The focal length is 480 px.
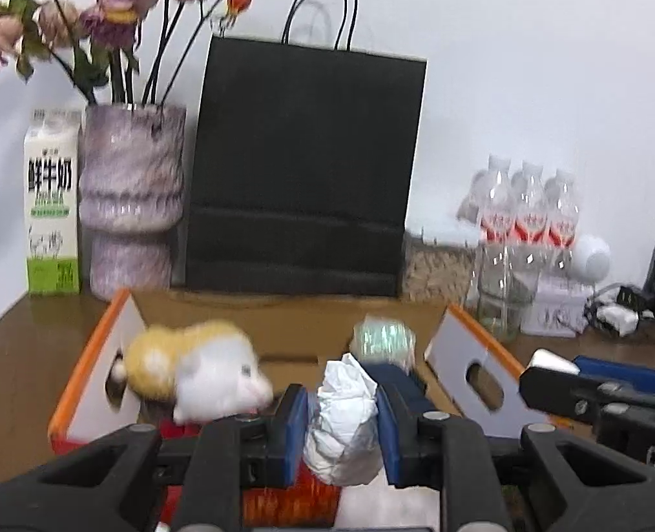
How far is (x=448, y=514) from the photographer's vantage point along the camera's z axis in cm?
6.5

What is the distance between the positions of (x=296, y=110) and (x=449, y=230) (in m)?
0.240

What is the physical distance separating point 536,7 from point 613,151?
274mm

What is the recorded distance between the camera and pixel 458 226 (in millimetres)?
632

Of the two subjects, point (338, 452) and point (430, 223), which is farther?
point (430, 223)

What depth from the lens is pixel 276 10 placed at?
1.904ft

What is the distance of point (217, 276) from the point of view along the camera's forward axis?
563mm

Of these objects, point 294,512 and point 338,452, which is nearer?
point 338,452

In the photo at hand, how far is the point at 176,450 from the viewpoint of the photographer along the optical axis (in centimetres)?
9.1

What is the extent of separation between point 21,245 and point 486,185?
2.292 ft

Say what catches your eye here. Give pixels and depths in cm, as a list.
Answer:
- cardboard box (89, 381): 28.6 cm
- crumpled white paper ball (344, 427): 12.4 cm

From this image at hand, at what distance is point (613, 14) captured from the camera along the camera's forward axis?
62.2 centimetres

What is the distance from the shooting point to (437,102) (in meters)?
0.645

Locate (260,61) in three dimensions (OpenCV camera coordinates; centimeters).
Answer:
(-7.6, -23.1, 50.8)

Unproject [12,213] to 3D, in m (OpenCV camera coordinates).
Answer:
(-0.475, -0.082, 0.613)

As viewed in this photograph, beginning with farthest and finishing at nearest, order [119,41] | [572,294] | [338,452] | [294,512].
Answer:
[572,294]
[119,41]
[294,512]
[338,452]

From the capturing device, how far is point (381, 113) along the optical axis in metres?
0.530

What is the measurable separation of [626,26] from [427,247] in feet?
1.785
